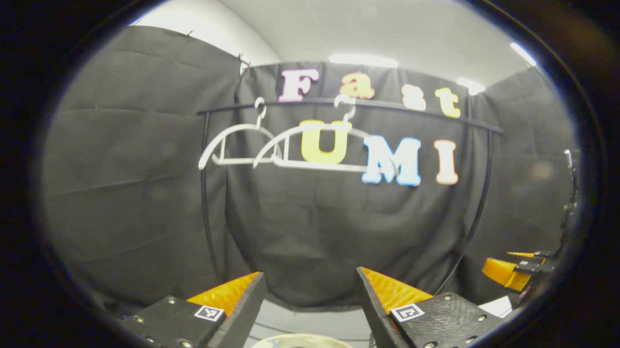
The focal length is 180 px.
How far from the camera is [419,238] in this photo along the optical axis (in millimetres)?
868

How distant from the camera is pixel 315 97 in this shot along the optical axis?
1144mm

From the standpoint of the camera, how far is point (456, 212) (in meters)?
0.802

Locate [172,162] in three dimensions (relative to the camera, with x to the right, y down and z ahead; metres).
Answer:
(-0.771, -0.086, 0.795)

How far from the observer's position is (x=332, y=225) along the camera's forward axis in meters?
1.014

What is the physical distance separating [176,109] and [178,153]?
309 millimetres

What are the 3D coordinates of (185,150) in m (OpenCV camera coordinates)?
(-0.735, -0.165, 0.880)

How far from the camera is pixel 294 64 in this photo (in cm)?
116.5

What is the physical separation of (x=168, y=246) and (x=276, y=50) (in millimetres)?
3270

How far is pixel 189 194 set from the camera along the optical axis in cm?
90.1

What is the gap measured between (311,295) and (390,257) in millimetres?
626

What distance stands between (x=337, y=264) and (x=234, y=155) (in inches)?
41.71

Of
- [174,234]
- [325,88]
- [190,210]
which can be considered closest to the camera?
[174,234]

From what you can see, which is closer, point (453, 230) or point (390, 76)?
point (453, 230)

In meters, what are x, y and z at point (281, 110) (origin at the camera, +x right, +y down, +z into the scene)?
(-0.194, -0.502, 1.176)

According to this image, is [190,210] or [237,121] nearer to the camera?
[190,210]

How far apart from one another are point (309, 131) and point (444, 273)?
4.913 ft

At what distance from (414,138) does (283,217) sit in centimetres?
96.4

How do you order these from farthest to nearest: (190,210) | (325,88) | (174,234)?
1. (325,88)
2. (190,210)
3. (174,234)

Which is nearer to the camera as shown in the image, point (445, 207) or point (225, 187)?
point (445, 207)

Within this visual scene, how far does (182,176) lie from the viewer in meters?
0.863

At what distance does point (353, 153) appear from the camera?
3.451 feet

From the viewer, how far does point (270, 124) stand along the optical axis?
3.869ft
